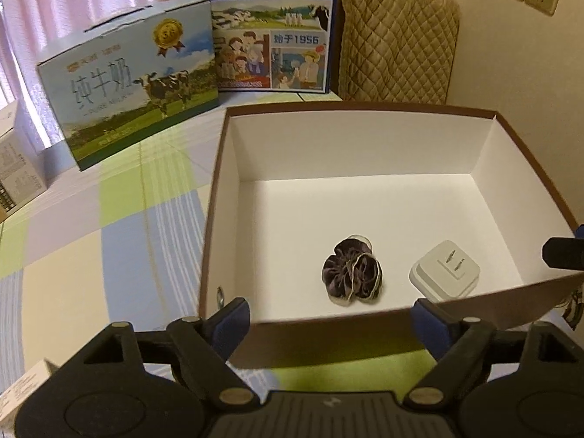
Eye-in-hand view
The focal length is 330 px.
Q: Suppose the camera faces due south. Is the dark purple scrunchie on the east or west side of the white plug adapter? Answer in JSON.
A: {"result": "east"}
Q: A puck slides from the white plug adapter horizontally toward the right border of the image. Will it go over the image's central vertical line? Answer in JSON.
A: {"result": "no"}
